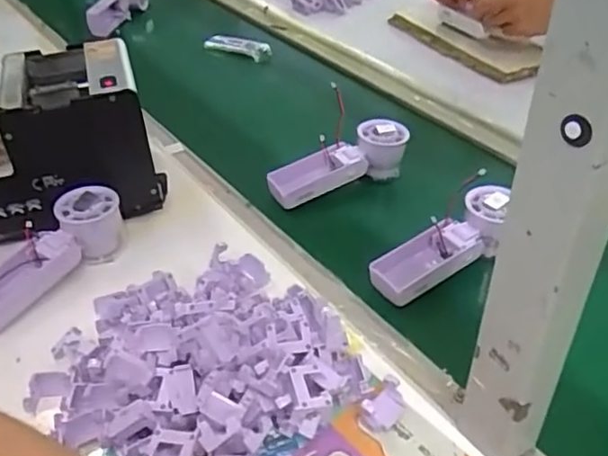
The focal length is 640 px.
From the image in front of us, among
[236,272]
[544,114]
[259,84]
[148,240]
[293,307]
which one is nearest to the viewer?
[544,114]

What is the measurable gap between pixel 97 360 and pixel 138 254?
5.89 inches

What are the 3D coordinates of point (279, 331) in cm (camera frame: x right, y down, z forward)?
(-1.9, 7.9, 49.1)

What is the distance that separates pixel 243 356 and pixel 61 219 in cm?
25.2

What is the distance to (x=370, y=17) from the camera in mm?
1099

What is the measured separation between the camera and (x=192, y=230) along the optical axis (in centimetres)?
64.2

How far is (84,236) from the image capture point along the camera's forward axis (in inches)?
23.50

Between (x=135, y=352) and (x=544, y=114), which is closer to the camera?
(x=544, y=114)

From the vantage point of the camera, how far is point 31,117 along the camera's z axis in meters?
0.580

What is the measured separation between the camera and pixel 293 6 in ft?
3.662

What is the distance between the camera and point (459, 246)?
60.9 centimetres

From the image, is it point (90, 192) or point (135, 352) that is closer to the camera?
point (135, 352)

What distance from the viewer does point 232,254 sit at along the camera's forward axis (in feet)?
1.926

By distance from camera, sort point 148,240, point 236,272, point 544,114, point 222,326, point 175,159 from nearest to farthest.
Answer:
1. point 544,114
2. point 222,326
3. point 236,272
4. point 148,240
5. point 175,159

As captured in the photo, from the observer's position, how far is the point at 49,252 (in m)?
0.589

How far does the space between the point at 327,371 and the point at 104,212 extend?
10.57 inches

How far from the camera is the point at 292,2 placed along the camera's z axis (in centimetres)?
112.5

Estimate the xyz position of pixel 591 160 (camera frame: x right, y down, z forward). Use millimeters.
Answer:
(129, -30, 290)

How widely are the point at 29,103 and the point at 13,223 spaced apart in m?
0.121

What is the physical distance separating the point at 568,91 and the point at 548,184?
1.90 inches

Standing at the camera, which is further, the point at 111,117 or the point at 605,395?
the point at 605,395

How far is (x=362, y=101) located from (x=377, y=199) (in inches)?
7.40

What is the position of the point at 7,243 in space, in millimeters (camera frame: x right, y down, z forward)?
(-287, 15, 622)
